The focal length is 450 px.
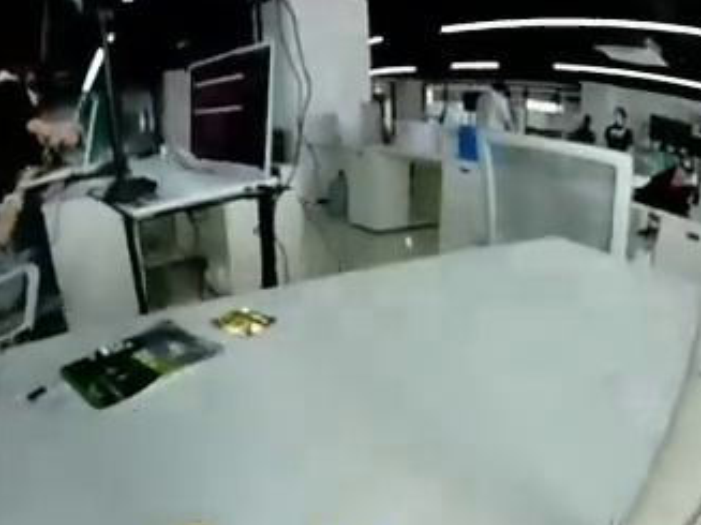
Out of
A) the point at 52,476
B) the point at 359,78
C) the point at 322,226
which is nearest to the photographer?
the point at 52,476

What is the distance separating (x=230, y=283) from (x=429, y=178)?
2.45 meters

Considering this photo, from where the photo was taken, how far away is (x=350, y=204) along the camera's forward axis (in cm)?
409.5

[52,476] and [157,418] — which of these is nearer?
[52,476]

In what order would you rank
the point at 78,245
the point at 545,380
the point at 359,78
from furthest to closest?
the point at 359,78 > the point at 78,245 > the point at 545,380

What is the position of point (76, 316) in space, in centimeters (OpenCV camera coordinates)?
(-113.3, 19.8, 163.1)

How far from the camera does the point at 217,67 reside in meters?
0.82

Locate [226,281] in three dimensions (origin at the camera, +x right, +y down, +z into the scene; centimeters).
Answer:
(-58.4, 8.7, 209.0)

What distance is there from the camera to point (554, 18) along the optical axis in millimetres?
4386

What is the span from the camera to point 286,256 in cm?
222.9

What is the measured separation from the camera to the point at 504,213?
1.25m

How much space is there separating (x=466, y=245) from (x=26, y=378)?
294.2cm

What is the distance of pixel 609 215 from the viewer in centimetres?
102.7

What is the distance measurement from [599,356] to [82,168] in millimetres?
1440

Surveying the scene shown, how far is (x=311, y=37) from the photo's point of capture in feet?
14.33

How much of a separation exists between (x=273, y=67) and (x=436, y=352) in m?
0.51

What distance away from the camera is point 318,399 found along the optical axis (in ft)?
1.25

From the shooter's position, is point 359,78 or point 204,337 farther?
point 359,78

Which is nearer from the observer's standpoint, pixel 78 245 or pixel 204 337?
pixel 204 337

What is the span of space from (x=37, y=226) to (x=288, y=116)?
11.042 feet

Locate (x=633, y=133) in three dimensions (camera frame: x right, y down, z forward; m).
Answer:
(3.687, -1.756, 4.869)

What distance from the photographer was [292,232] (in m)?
2.21

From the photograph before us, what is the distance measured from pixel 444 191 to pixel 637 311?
261.0cm
